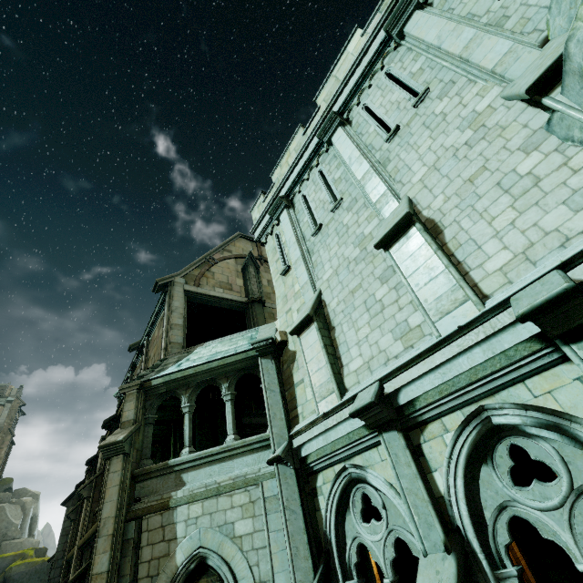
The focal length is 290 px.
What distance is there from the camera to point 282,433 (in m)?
7.52

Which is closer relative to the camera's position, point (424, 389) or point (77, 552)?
point (424, 389)

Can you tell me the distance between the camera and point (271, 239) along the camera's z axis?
491 inches

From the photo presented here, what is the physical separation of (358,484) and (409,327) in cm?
353

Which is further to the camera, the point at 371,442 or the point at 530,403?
the point at 371,442

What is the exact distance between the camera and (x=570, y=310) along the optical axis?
3.38 meters

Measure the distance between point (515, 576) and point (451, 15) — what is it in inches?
419

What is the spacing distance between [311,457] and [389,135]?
8.32 metres

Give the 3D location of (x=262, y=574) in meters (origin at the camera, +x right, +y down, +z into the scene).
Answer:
(-0.62, 6.13, 6.32)

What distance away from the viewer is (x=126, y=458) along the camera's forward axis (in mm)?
8141

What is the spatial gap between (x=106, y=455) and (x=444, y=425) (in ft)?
28.4

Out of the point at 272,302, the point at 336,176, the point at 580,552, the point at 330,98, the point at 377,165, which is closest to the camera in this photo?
the point at 580,552

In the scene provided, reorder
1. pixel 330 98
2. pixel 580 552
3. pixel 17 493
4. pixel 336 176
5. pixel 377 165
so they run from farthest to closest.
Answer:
pixel 17 493
pixel 330 98
pixel 336 176
pixel 377 165
pixel 580 552

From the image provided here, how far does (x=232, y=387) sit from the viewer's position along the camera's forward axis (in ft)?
31.0

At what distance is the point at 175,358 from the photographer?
437 inches

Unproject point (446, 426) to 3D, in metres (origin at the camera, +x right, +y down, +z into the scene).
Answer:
(2.53, 2.21, 4.75)

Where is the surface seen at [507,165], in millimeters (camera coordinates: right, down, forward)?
(3641, -2123, 4906)

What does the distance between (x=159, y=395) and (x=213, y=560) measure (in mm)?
4833

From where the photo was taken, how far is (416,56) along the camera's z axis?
759cm

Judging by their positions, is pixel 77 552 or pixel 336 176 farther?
pixel 77 552

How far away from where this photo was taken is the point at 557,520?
3670 mm

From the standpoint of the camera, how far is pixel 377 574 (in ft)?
49.7

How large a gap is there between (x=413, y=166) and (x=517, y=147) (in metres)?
2.21
